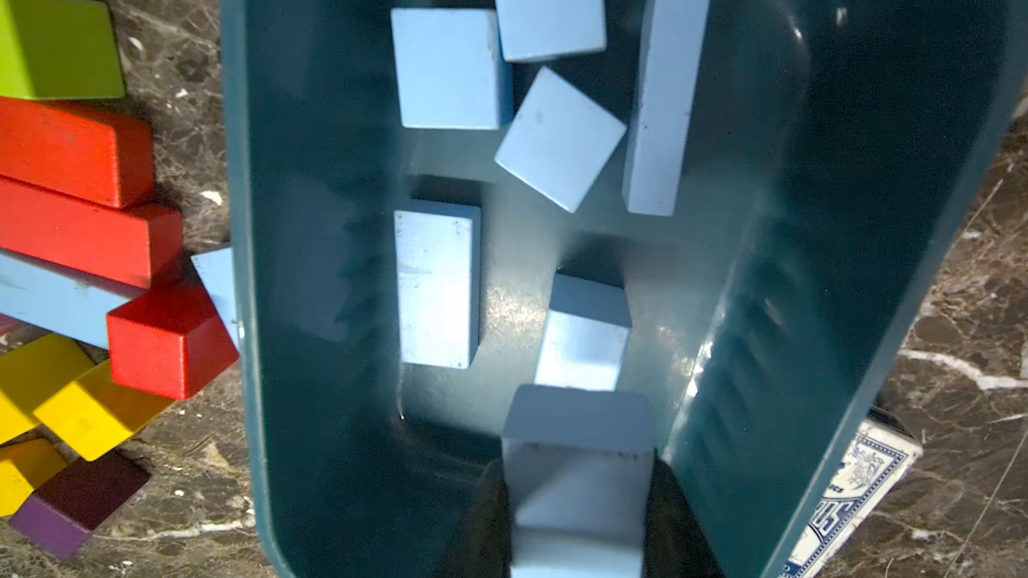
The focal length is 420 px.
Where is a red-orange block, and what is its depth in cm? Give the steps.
Position in the image: (172, 350)
Opposite edges: (139, 296), (191, 396)
Span in pixels = √((191 - 139)² + (396 - 296)²) = 113 px
Actual span ≈ 4.2 cm
Distance = focal length · actual span / span in pixels = 420 · 4.2 / 113 = 15.6 cm
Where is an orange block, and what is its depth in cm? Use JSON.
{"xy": [126, 245], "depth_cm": 16.3}
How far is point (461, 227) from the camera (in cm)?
15.2
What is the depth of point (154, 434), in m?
0.213
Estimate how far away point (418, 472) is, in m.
0.195
